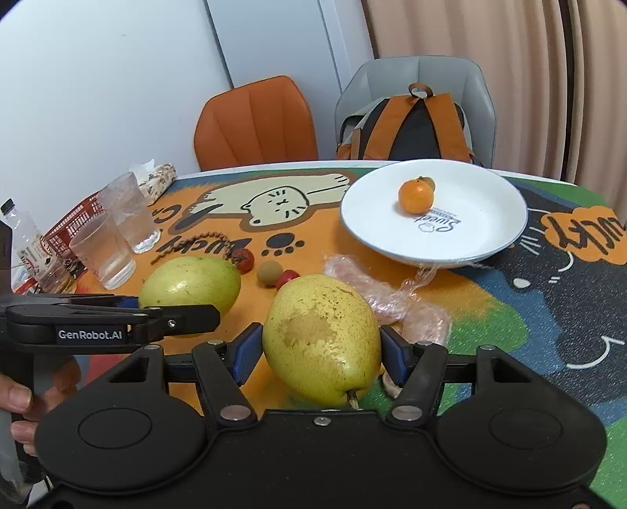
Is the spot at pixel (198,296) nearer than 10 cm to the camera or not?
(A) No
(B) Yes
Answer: (A) No
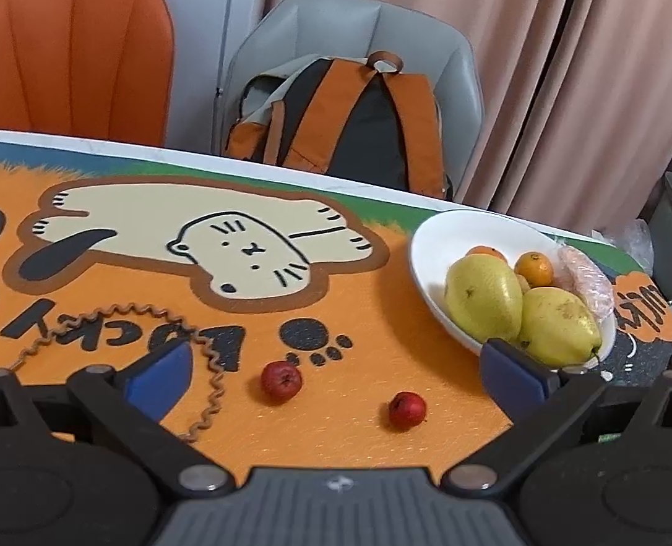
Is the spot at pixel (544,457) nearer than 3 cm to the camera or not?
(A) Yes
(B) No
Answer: (B) No
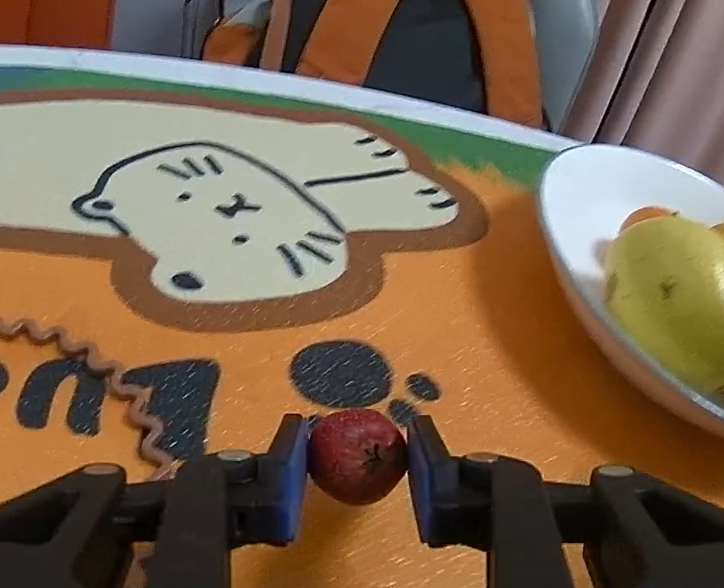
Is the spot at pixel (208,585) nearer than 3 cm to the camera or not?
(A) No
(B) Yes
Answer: (A) No
